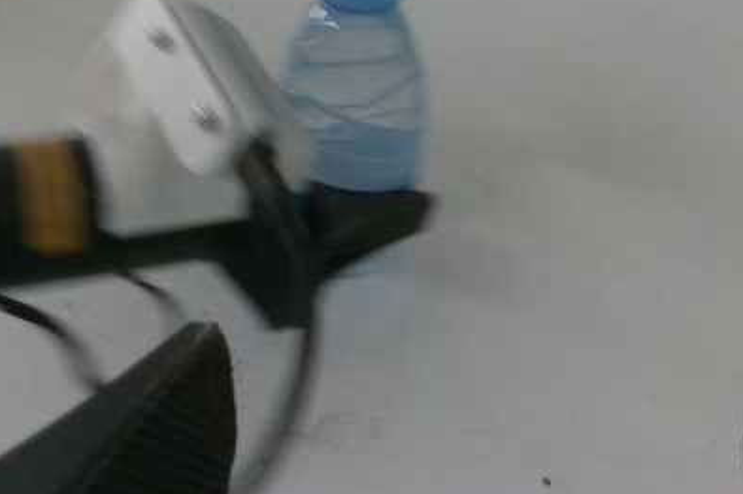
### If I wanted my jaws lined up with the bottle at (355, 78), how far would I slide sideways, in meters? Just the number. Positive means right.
-0.042

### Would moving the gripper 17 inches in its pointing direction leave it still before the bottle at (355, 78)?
No.

